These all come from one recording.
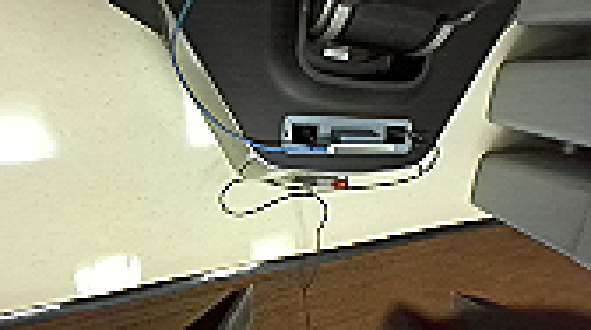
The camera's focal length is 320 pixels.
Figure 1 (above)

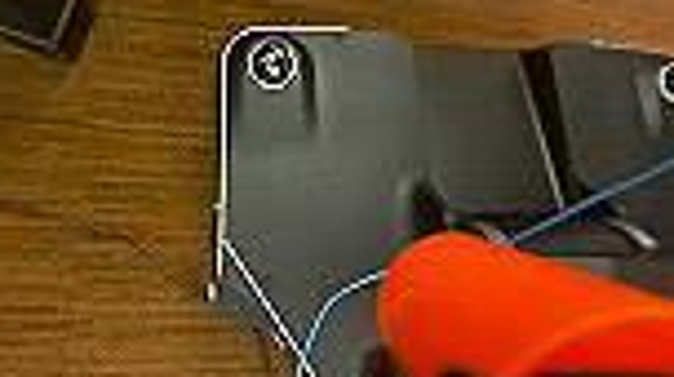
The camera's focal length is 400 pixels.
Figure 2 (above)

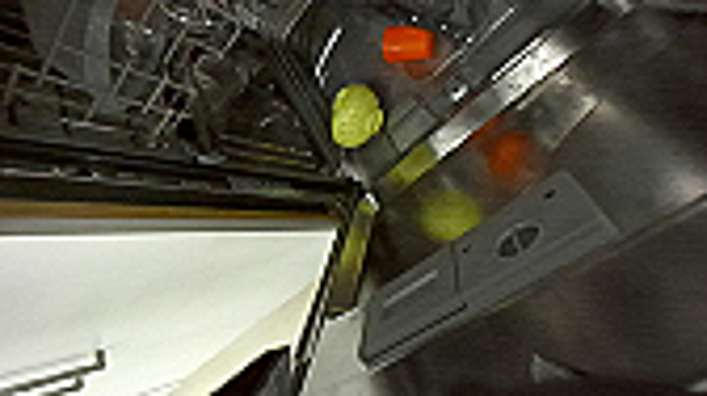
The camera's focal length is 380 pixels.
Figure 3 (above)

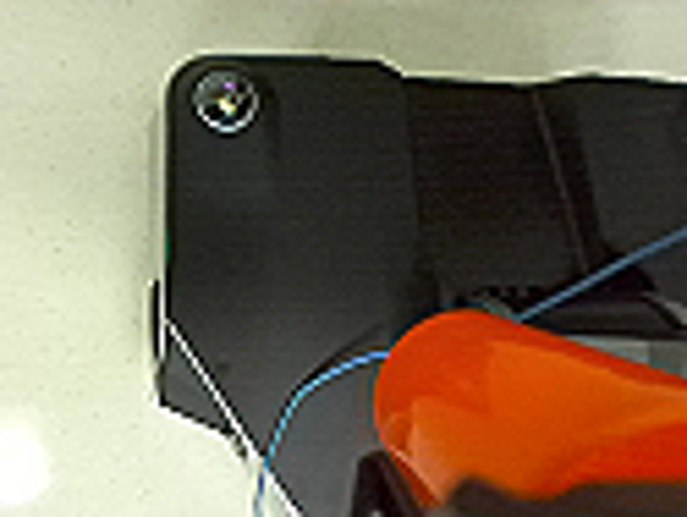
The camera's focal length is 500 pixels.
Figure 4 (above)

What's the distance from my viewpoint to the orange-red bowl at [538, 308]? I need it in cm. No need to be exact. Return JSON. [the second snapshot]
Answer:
{"result_cm": 11}
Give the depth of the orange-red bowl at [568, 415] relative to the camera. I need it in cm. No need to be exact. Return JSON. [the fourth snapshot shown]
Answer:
{"result_cm": 14}
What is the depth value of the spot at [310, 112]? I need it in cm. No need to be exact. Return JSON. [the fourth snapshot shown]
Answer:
{"result_cm": 46}
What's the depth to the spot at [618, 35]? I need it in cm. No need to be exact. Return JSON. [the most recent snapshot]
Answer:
{"result_cm": 93}
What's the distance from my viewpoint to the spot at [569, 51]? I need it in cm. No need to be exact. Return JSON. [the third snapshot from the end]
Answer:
{"result_cm": 54}
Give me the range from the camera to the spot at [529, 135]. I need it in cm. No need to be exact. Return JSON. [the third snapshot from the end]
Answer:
{"result_cm": 55}
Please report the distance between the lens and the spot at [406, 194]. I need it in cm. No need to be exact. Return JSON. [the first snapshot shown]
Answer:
{"result_cm": 102}
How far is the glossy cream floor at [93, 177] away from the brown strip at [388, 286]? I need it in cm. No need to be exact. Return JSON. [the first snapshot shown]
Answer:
{"result_cm": 95}
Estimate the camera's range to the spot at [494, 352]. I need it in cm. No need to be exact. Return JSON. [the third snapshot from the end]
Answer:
{"result_cm": 11}
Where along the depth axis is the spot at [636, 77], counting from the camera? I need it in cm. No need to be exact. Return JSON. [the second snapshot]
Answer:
{"result_cm": 55}
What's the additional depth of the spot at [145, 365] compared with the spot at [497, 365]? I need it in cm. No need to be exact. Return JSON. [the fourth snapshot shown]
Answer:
{"result_cm": 48}
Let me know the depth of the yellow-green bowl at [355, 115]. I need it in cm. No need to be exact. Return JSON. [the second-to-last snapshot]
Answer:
{"result_cm": 71}
